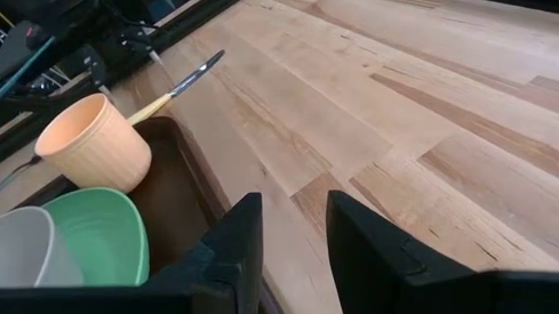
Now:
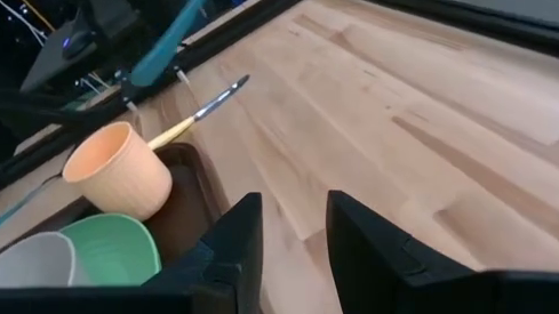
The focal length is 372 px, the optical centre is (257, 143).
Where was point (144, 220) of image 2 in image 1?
[128, 193]
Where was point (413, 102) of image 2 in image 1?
[389, 59]
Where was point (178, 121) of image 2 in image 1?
[154, 99]
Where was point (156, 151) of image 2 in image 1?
[133, 126]
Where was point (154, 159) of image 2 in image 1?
[132, 132]
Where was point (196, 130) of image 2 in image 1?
[173, 105]
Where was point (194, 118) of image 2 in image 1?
[171, 94]
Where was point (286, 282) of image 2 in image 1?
[276, 236]
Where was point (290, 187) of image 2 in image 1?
[274, 148]
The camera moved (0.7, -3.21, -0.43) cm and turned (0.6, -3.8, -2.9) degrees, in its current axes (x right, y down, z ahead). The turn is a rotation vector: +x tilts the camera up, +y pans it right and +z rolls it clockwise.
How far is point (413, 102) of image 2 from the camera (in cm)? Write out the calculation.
In image 1: (389, 59)
Lens distortion: small
Without the rotation = (389, 59) rotated by (-0.6, 3.8, 2.9) degrees = (421, 68)
Parallax in y = 68 - 102 = -34 px
Pixels from centre = 68 - 143 = -75 px
Depth = (focal length * move down - pixels from centre * move ahead) / parallax = (372 * (-3.21) - (-75) * (-0.43)) / (-34) = (-1194.12 - 32.25) / (-34) = -1226.37 / (-34) = 36.1 cm
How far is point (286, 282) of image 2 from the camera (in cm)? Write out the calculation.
In image 1: (276, 236)
Lens distortion: small
Without the rotation = (276, 236) rotated by (-0.6, 3.8, 2.9) degrees = (296, 242)
Parallax in y = 242 - 282 = -40 px
Pixels from centre = 242 - 143 = 99 px
Depth = (focal length * move down - pixels from centre * move ahead) / parallax = (372 * (-3.21) - 99 * (-0.43)) / (-40) = (-1194.12 - (-42.57)) / (-40) = -1151.55 / (-40) = 28.8 cm
